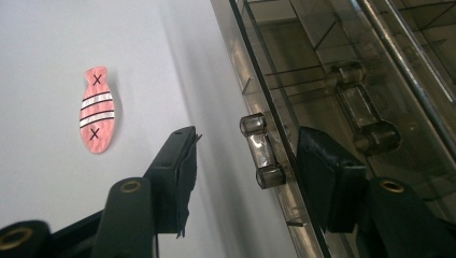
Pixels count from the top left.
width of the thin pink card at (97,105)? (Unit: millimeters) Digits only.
22
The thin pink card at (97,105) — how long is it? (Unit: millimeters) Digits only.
57
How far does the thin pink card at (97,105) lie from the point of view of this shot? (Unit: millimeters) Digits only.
151
